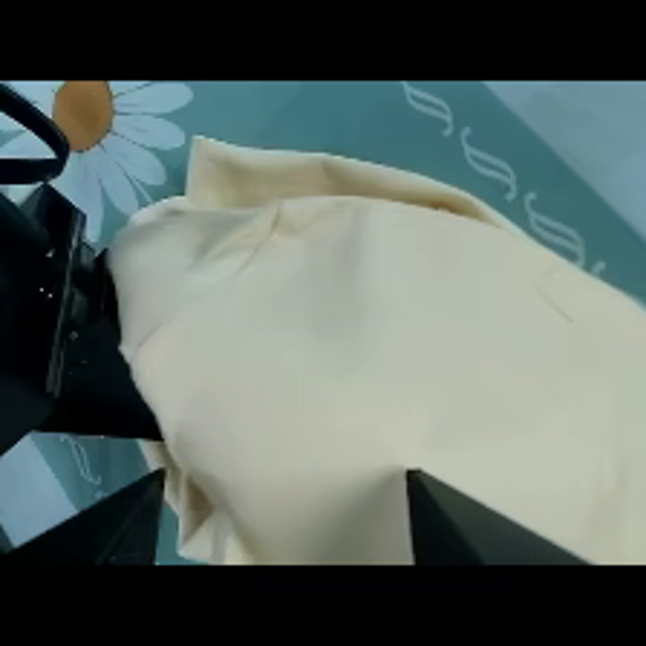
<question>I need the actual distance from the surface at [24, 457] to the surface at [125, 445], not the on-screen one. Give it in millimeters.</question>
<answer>69 mm</answer>
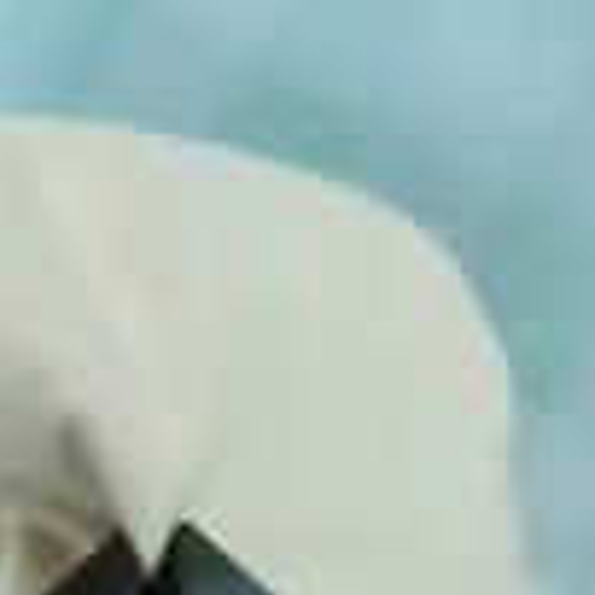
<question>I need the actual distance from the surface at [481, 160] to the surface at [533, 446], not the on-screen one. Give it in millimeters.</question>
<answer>72 mm</answer>
